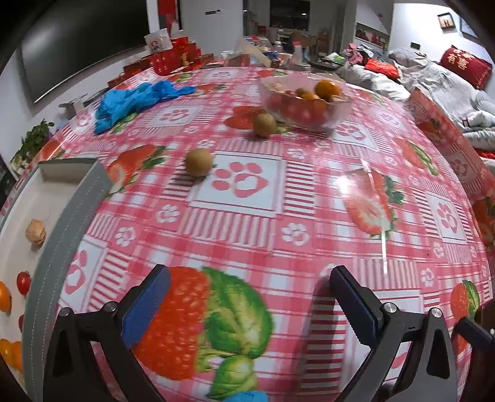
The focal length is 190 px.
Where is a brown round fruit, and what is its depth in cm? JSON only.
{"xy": [198, 161], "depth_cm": 15.0}
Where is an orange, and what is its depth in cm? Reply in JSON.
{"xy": [325, 90], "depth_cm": 21.1}
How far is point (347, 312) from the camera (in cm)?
8.4
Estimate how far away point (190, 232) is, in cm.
12.8
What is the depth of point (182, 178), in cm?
15.9
